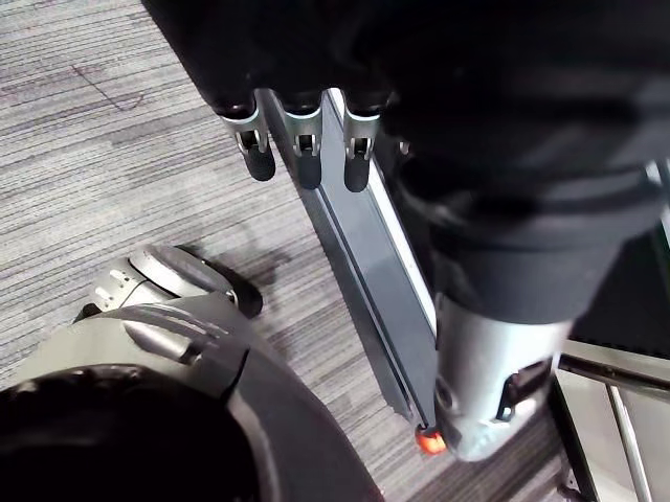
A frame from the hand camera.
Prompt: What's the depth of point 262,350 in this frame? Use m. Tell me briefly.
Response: From where the picture was taken, point 262,350 is about 0.149 meters away.

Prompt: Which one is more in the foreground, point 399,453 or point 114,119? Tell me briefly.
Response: Between point 399,453 and point 114,119, the lens is nearest to point 114,119.

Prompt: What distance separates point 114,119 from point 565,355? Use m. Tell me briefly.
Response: The vector from point 114,119 to point 565,355 has a length of 0.905 meters.

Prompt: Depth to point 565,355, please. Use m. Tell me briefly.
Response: The z-distance from the camera to point 565,355 is 0.605 meters.

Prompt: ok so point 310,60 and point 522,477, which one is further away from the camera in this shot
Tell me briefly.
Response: Seen from the camera, of point 310,60 and point 522,477 the further one is point 522,477.

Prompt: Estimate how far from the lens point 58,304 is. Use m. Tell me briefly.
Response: Along the camera's viewing axis, point 58,304 is 0.489 meters out.

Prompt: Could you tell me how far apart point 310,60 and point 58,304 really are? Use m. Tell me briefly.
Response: A string stretched from point 310,60 to point 58,304 would measure 0.609 meters.

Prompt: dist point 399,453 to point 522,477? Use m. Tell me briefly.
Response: Straight-line distance, point 399,453 to point 522,477: 0.344 meters.

